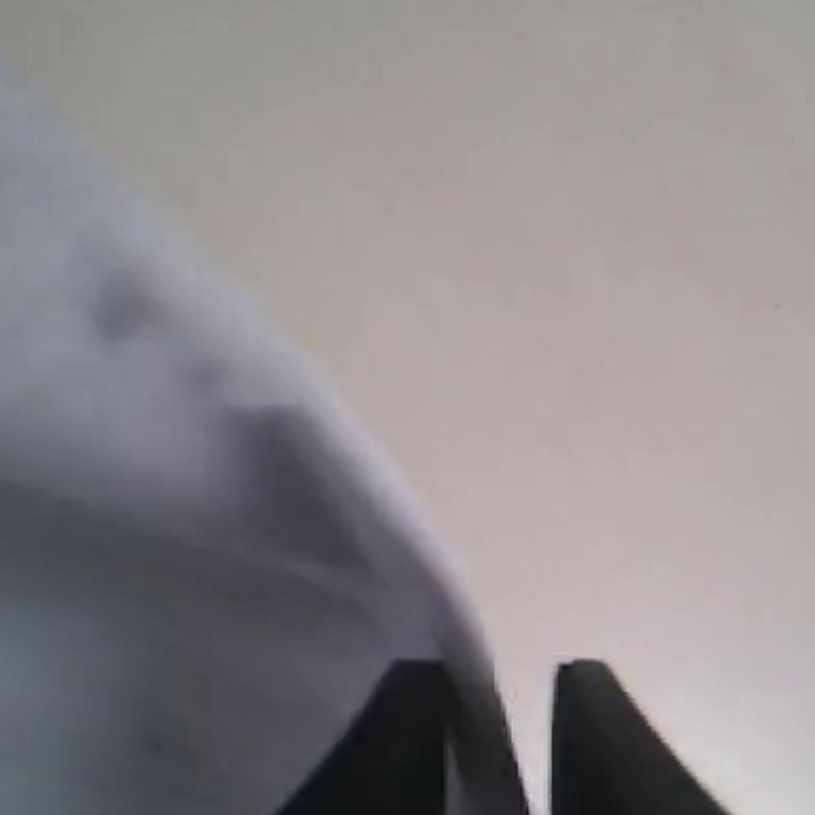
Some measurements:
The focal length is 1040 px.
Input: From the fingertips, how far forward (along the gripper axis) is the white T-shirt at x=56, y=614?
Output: Estimated 4.3 cm.
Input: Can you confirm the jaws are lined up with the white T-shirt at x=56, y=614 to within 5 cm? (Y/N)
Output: N
